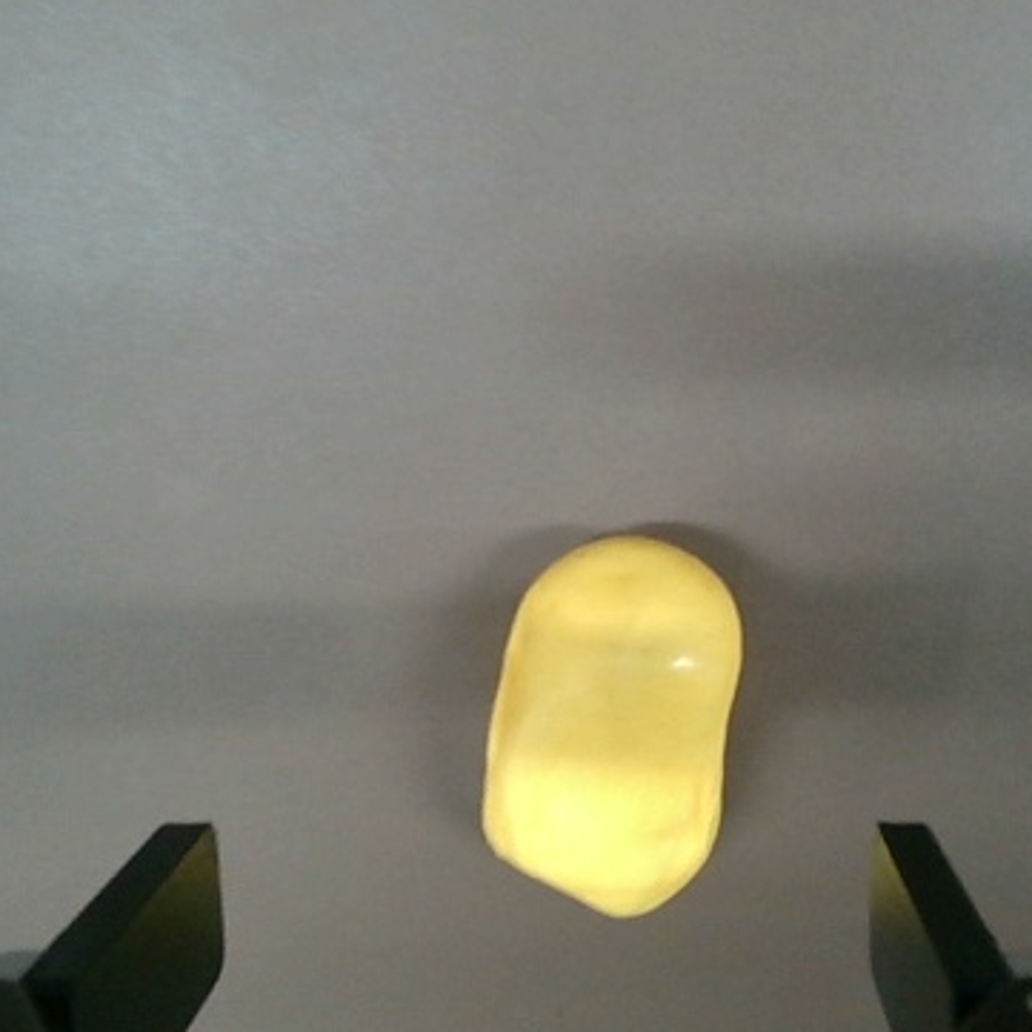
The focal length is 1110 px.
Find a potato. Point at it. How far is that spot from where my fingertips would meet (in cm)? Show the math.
Where the fingertips would meet: at (548, 897), depth ~ 16.4 cm
Potato: at (610, 718), depth ~ 24.3 cm
Ahead = object depth - fingertip depth = 24.3 - 16.4 = 7.9 cm
Right of the fingertips ~ 0.9 cm
Down from the fingertips ~ -0.9 cm
Total distance = sqrt(ahead**2 + right**2 + down**2) = sqrt(7.9**2 + 0.9**2 + (-0.9)**2) = 8.0 cm
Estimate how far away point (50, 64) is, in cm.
25.8
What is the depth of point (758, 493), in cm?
27.6
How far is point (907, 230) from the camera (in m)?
0.26
